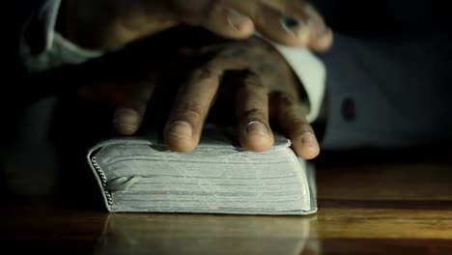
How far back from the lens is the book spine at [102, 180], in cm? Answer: About 63.9 centimetres.
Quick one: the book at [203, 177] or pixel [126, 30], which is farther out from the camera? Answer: I think pixel [126, 30].
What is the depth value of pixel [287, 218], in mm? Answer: Roughly 615 millimetres.
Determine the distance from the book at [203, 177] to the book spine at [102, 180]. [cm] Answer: It comes to 6.9 centimetres.
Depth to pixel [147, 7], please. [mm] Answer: 742 millimetres.
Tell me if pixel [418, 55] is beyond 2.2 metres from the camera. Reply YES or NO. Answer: NO
